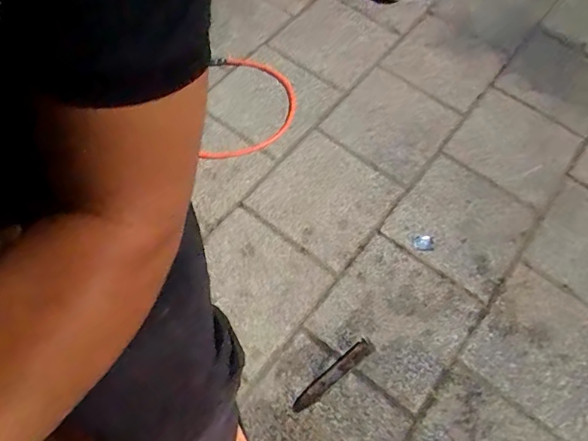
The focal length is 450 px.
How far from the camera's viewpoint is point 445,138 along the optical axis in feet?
3.366

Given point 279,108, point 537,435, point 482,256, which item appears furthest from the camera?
point 279,108

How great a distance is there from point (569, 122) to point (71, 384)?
110.3 centimetres

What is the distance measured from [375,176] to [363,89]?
25.9 cm

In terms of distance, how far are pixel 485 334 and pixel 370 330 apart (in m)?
0.212

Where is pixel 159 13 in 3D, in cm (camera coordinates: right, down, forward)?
(-7.6, -11.7, 25.5)

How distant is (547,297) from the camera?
85.8 cm

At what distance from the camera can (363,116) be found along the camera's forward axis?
1.056 m

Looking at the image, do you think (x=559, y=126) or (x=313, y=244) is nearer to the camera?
(x=313, y=244)

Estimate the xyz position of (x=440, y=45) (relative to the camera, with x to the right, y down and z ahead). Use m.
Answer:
(0.343, -0.410, 1.057)

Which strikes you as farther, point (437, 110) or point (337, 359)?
point (437, 110)

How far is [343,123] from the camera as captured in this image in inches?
40.91

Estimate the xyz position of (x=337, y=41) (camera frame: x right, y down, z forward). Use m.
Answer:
(0.111, -0.455, 1.143)

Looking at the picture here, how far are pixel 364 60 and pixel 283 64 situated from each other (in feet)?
0.646

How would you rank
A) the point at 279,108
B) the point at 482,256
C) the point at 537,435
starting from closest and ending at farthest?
1. the point at 537,435
2. the point at 482,256
3. the point at 279,108

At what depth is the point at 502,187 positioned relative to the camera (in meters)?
0.989

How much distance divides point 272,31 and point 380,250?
2.178 ft

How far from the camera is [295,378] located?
0.773 meters

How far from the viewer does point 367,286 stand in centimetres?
86.0

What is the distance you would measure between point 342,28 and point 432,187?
1.619ft

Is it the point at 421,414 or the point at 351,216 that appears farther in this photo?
the point at 351,216

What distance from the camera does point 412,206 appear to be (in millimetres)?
919

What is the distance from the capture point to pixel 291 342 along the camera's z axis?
80.0cm
